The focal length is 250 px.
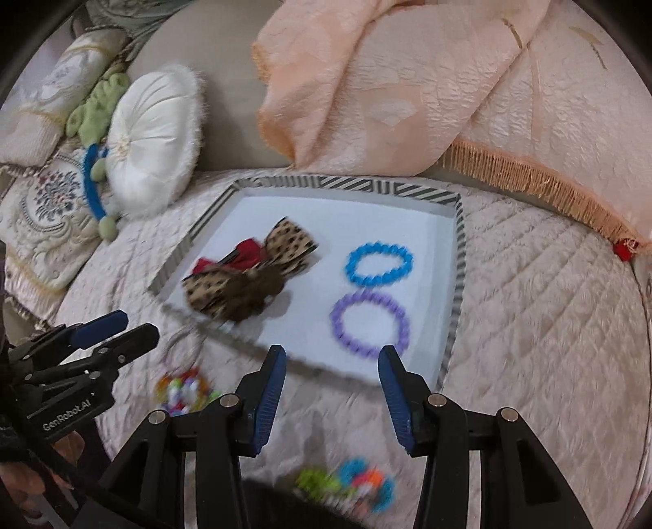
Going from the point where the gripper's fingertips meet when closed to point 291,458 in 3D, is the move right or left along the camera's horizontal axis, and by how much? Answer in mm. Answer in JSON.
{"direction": "left", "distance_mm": 30}

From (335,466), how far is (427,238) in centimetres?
24.4

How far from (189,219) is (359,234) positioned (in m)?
0.320

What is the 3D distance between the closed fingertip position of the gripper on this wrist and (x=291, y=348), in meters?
0.097

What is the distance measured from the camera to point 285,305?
0.245 metres

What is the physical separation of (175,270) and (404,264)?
0.926 feet

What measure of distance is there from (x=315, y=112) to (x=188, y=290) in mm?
305

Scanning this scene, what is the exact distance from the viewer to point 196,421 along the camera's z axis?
0.068m

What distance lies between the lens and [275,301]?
0.250 m

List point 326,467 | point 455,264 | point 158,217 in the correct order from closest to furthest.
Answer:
point 326,467 < point 455,264 < point 158,217

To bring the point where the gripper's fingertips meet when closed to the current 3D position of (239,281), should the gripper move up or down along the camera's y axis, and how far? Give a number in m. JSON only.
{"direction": "up", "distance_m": 0.043}

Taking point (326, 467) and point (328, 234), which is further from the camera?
point (328, 234)

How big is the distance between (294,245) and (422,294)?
0.447 feet

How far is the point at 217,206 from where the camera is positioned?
33.6 cm

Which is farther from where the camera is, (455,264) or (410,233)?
(410,233)

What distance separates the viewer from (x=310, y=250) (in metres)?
0.257

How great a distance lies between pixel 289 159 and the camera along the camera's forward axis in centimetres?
41.9

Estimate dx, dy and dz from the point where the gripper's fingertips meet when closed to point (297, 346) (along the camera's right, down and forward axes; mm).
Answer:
(-28, 15, 90)

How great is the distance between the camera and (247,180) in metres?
0.352

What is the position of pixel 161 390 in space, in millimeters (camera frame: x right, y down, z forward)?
(-176, 108, 207)

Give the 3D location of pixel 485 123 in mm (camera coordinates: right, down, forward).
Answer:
(197, -207, 217)

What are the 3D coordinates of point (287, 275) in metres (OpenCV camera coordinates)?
(-0.043, -0.014, 0.266)

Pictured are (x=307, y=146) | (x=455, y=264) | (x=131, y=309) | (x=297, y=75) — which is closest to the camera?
(x=455, y=264)

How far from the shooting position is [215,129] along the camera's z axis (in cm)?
44.2

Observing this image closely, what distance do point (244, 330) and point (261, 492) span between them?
15.4 cm

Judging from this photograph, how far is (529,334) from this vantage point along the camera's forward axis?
178 mm

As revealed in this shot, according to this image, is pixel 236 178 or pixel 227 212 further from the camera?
pixel 236 178
